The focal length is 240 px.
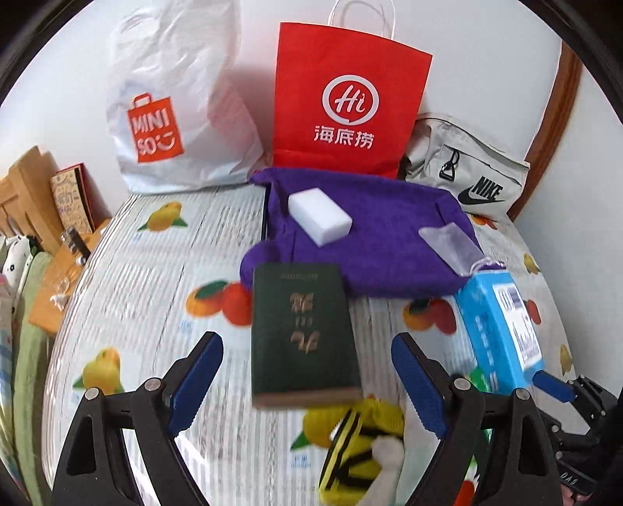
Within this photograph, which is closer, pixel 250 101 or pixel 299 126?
pixel 299 126

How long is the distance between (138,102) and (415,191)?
463 mm

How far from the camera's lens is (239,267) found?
0.274 m

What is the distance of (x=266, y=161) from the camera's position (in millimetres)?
394

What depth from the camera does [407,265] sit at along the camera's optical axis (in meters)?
0.303

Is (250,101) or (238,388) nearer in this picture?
(238,388)

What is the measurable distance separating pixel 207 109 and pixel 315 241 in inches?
8.71

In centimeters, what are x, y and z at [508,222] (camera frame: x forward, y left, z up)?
(47.2, -54.9, 13.2)

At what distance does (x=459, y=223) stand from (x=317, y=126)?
286mm

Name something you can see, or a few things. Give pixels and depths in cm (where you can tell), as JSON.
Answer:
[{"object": "white Miniso plastic bag", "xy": [168, 113], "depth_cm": 21.2}, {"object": "purple towel", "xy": [382, 234], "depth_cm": 33.6}, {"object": "fruit-print cloth", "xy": [156, 292], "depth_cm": 23.8}, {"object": "red paper bag", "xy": [347, 101], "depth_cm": 29.0}, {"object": "sheer mesh pouch", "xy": [450, 243]}, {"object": "grey Nike pouch", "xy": [467, 175], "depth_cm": 36.1}]

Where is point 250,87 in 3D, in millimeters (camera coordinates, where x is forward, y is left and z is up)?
(343, 106, 342)

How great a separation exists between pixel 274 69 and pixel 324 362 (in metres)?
0.465

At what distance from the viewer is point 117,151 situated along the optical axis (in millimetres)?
254

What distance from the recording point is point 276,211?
305 mm

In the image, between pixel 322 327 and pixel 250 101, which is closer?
pixel 322 327

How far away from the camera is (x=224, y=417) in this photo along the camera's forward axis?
0.176 meters

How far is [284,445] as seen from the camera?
168 millimetres

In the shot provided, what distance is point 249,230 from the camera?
31.1 centimetres
